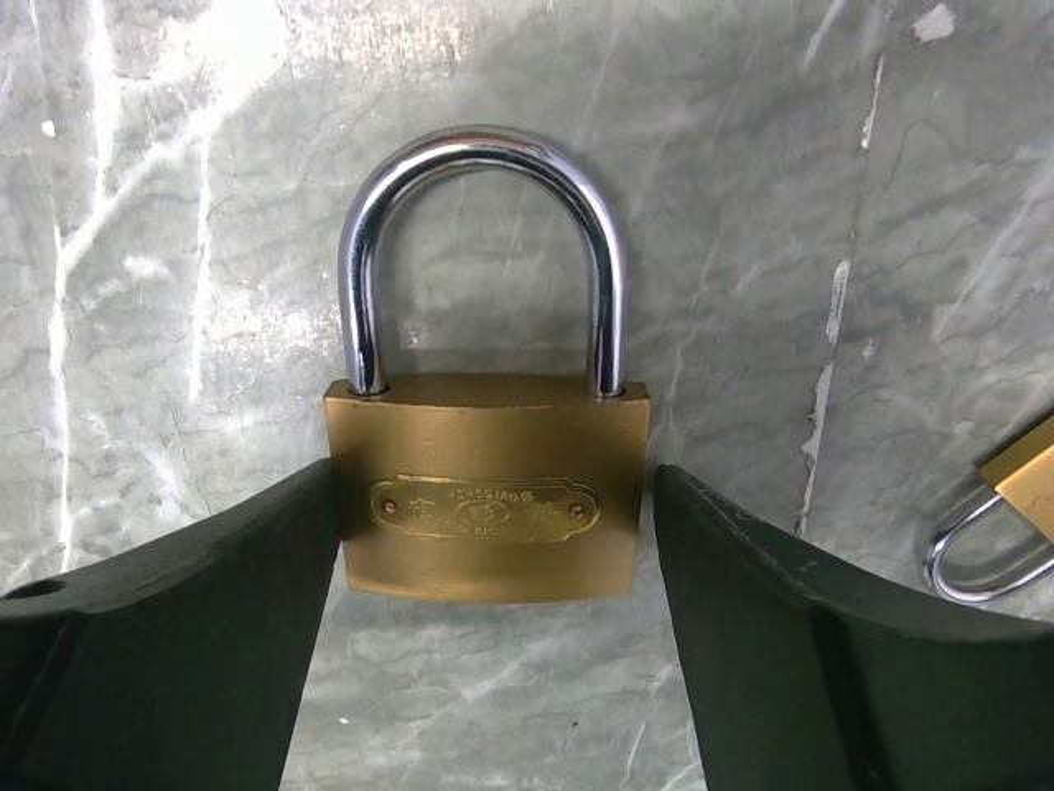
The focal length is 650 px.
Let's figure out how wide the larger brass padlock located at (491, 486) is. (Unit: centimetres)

My estimate is 6 centimetres.

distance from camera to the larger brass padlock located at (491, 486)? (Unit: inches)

Close to 5 inches.

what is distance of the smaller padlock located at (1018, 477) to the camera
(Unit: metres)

Estimated at 0.14 metres.

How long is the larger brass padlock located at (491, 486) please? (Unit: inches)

Around 4 inches long.

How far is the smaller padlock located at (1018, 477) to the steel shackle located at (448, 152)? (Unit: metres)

It comes to 0.14 metres.

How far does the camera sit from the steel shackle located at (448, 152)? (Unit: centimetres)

Maybe 12 centimetres.

